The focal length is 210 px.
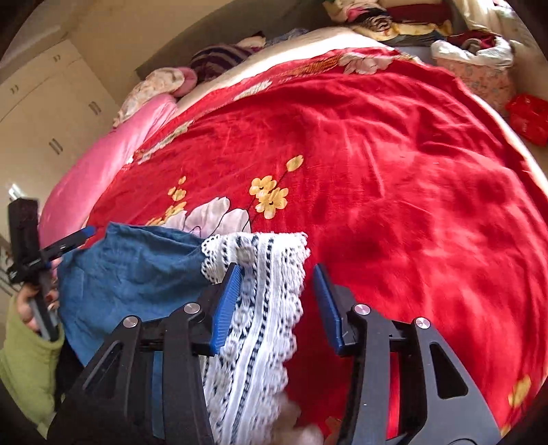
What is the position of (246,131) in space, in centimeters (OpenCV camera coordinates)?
(-3.8, -12.3, 27.9)

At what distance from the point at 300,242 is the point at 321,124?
0.132 meters

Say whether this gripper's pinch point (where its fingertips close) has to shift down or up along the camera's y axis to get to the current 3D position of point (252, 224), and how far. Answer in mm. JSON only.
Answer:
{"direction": "up", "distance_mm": 32}

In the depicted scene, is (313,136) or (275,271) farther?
(313,136)

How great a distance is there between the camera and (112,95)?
1922 millimetres

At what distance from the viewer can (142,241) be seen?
0.659 feet

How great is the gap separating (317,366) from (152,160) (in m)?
0.487

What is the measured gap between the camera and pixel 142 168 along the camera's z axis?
1.374ft

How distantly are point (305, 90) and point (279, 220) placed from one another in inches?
8.00

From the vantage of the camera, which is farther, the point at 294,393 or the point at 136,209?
the point at 136,209

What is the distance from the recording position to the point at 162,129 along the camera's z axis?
62.0cm

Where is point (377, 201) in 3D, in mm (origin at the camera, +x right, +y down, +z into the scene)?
(67, -11, 124)

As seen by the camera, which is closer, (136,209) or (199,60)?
(136,209)

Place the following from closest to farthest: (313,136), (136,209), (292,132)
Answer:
(313,136) < (292,132) < (136,209)

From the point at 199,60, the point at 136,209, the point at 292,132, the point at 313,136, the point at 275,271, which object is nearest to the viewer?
the point at 275,271

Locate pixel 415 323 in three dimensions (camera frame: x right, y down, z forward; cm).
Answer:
(5.5, 4.1, 6.1)

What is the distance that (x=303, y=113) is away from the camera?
224 millimetres

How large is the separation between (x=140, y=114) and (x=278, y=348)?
1138 mm

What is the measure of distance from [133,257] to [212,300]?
0.576ft

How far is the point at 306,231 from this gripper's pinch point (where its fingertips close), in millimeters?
36

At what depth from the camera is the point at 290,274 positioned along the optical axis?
0.337 ft

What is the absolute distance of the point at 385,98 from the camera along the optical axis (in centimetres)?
17.4

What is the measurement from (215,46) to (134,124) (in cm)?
98.7

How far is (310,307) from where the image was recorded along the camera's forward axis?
0.106 meters

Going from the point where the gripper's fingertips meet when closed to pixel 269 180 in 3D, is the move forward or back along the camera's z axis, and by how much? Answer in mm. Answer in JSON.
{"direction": "forward", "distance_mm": 49}

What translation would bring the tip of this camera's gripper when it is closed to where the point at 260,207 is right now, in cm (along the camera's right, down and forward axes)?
(-1.2, -4.6, 3.7)

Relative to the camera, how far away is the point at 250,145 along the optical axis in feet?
0.831
